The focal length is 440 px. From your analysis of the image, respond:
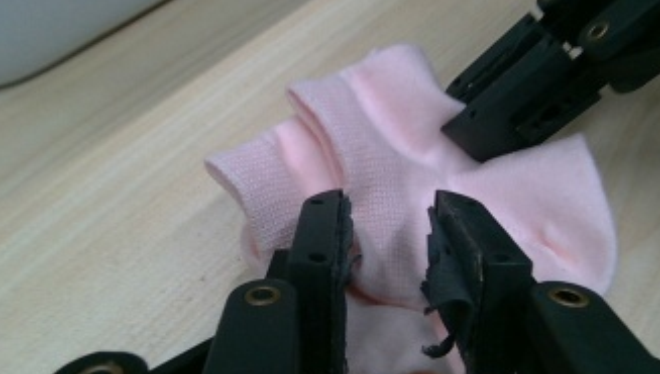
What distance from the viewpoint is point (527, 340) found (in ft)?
0.229

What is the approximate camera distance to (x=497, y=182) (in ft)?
0.370

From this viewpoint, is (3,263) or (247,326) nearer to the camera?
(247,326)

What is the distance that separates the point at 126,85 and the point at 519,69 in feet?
0.446

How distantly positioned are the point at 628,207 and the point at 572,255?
0.198ft

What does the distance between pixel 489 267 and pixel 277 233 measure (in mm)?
47

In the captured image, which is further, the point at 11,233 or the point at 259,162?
the point at 11,233

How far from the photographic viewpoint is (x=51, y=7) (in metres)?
0.156

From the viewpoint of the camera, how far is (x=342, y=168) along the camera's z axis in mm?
100

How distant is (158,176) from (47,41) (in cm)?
6.8

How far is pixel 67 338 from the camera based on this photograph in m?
0.119

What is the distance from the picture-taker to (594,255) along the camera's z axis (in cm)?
9.7

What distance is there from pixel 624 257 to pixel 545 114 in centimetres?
5.3

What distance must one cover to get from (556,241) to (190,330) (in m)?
0.098

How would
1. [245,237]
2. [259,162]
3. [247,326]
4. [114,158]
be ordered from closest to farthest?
1. [247,326]
2. [259,162]
3. [245,237]
4. [114,158]

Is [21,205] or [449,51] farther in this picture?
[449,51]

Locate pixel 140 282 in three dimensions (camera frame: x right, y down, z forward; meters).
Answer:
(-0.054, 0.027, 0.127)

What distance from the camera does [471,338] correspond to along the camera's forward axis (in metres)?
0.074

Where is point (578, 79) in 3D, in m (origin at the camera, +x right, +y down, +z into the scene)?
(0.066, -0.028, 0.114)

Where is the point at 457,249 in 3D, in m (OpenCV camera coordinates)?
(0.025, 0.012, 0.085)

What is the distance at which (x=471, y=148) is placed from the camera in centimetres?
12.2

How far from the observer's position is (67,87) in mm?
166

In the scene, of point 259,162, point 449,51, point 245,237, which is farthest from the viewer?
point 449,51
